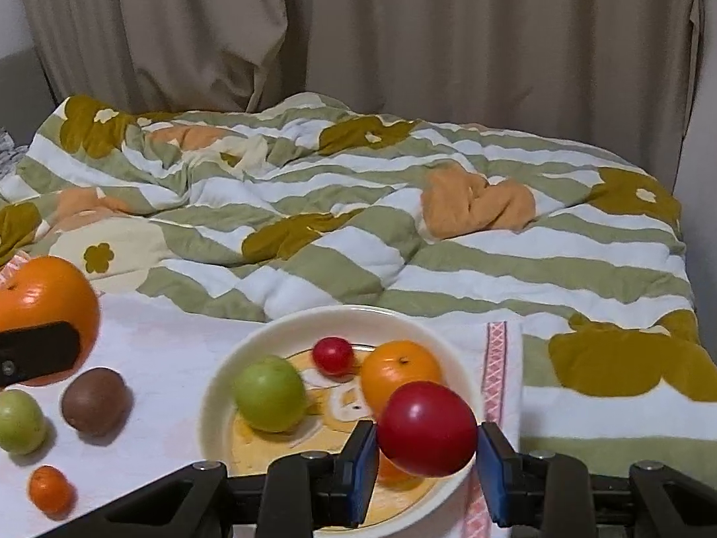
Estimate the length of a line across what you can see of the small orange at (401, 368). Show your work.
Physical size ~ 5.3 cm
Edge pixels: (362, 389), (431, 353)
Size in the image = sqrt((431 - 362)**2 + (389 - 353)**2) = 78 px
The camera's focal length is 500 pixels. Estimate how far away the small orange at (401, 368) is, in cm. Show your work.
Depth = focal length * physical size / size in the image = 500 * 5.3 / 78 = 34.0 cm
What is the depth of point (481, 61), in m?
1.217
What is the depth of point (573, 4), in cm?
105.7
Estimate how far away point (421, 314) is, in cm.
71.1
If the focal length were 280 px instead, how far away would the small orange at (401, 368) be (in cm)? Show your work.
Depth = focal length * physical size / size in the image = 280 * 5.3 / 78 = 19.0 cm
